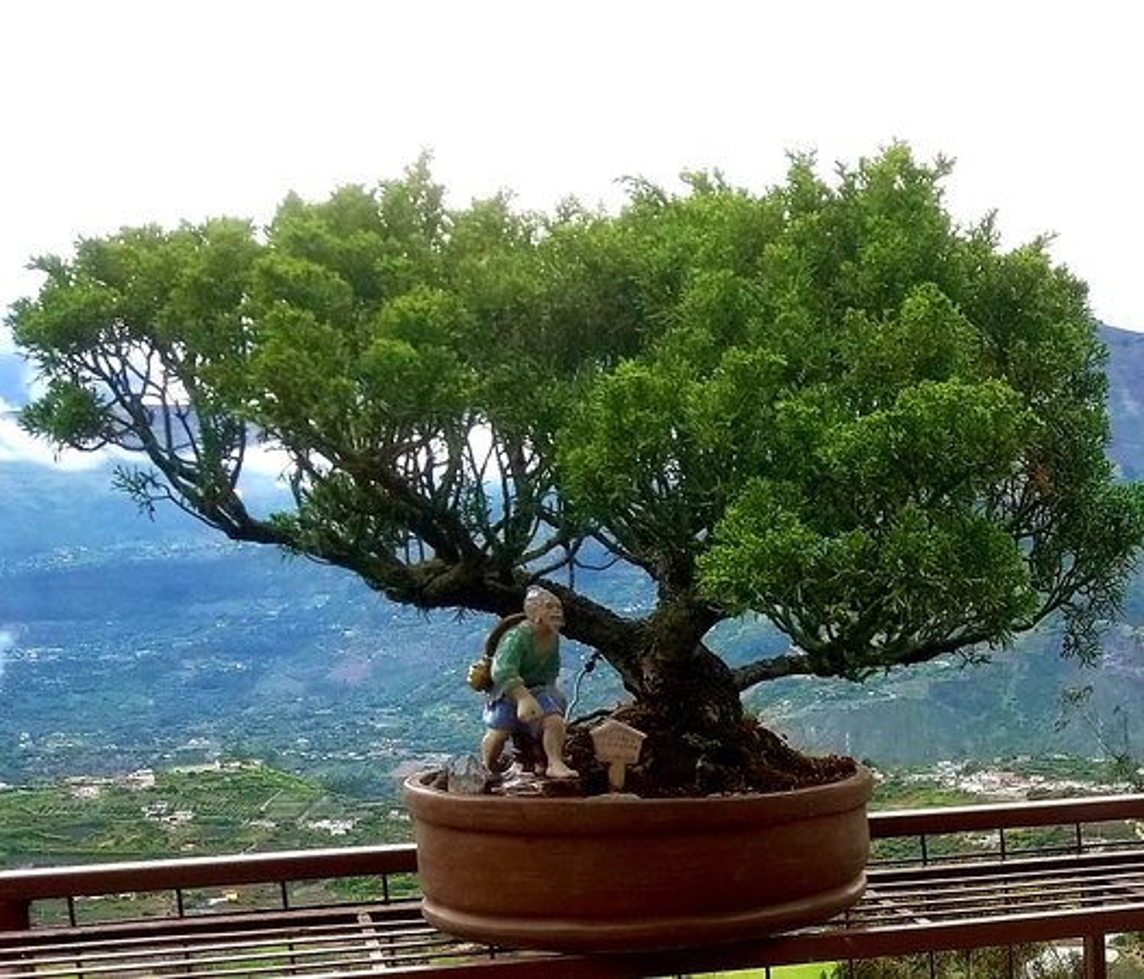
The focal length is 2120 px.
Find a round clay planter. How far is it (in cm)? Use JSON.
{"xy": [636, 864], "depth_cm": 157.0}
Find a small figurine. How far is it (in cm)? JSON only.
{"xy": [529, 686], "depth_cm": 165.3}
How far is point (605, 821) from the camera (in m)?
1.57
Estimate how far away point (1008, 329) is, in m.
1.78
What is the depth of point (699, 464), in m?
1.64
